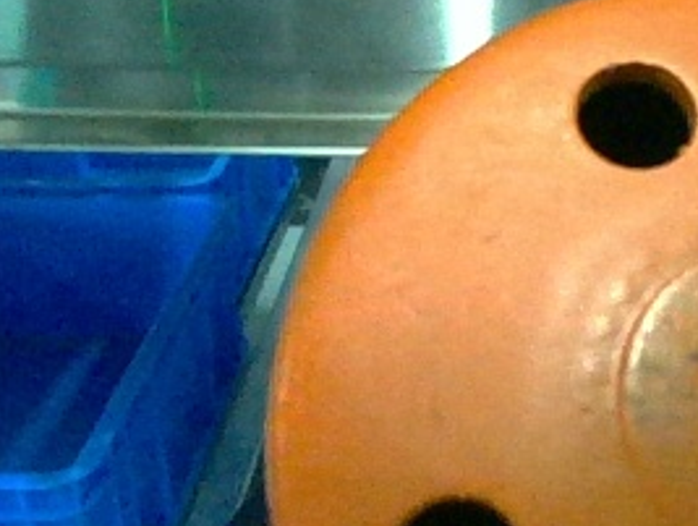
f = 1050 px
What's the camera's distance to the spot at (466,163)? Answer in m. Depth: 0.074 metres.
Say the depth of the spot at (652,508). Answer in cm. About 6.6 centimetres from the camera.
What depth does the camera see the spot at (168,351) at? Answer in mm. About 847 millimetres.
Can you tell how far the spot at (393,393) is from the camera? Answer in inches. Around 2.8 inches.
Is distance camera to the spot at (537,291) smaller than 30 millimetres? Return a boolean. false
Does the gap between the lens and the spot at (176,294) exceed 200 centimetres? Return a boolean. false
